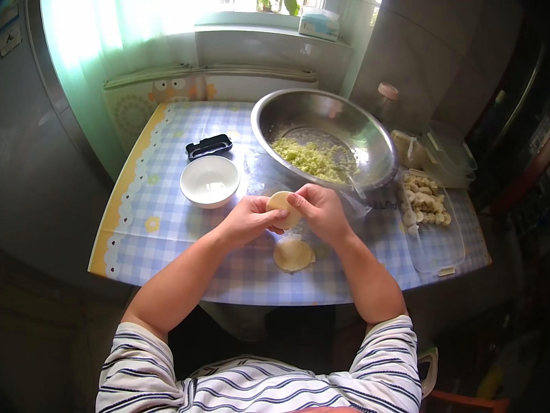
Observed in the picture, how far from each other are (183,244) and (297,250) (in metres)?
0.211

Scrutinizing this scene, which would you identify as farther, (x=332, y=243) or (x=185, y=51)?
(x=185, y=51)

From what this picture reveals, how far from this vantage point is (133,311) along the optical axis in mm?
236

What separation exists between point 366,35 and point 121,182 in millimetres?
784

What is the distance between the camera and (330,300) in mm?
352

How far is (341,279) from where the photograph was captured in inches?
14.54

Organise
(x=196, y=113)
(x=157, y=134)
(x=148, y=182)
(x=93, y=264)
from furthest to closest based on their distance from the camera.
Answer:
(x=196, y=113) → (x=157, y=134) → (x=148, y=182) → (x=93, y=264)

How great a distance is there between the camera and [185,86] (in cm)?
55.5

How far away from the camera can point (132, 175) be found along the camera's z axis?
0.418m

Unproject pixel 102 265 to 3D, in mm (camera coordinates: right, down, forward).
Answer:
(-336, 121, 298)

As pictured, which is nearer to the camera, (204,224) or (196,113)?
(204,224)

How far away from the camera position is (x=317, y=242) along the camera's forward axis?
16.00 inches

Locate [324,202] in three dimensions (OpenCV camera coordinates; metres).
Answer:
(0.077, -0.006, 0.324)

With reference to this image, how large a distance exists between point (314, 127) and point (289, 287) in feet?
1.488

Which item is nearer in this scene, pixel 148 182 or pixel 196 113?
pixel 148 182

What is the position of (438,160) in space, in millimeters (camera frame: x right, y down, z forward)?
(537, -142, 526)

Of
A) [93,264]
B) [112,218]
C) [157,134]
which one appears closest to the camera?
[93,264]

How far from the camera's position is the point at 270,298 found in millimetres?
338

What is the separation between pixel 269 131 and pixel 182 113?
0.289 meters

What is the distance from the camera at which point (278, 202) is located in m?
0.343

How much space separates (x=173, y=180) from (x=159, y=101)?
37.0 centimetres

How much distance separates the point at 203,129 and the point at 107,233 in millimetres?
364

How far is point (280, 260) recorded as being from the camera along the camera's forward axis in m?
0.368
